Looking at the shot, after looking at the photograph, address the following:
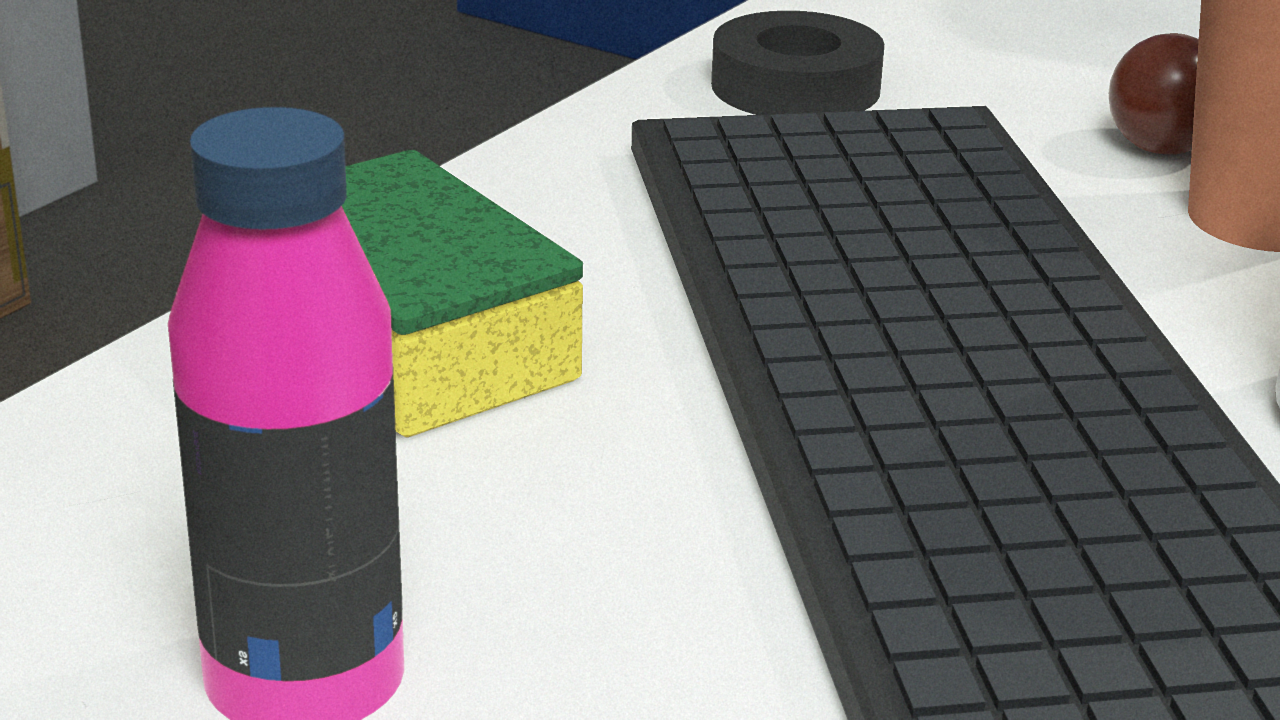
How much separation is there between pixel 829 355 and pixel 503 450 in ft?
0.313

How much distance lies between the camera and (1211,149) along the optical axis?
674 millimetres

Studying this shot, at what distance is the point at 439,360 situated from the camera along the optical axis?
0.558 metres

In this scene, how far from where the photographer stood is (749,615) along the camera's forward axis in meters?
0.499

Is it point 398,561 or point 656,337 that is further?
point 656,337

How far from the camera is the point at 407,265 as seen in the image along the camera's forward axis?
1.870ft

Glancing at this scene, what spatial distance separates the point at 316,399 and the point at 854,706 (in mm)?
137

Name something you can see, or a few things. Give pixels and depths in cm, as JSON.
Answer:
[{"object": "keyboard", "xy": [968, 425], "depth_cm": 54.5}, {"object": "ball", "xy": [1156, 93], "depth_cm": 71.8}]

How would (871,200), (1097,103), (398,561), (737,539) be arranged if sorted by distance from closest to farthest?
(398,561)
(737,539)
(871,200)
(1097,103)

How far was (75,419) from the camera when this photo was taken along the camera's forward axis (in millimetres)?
569

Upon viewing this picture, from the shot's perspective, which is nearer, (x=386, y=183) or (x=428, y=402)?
(x=428, y=402)

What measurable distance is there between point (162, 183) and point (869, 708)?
225.9 cm

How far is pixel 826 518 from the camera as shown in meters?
0.511

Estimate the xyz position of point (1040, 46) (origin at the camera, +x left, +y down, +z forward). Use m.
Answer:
(-0.161, -0.126, 0.835)

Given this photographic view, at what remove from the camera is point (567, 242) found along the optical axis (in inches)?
26.42

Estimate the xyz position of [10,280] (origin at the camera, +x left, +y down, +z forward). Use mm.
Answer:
(689, -87, 2270)

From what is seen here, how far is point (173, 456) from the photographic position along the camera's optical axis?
554mm

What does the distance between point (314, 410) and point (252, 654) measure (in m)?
0.063
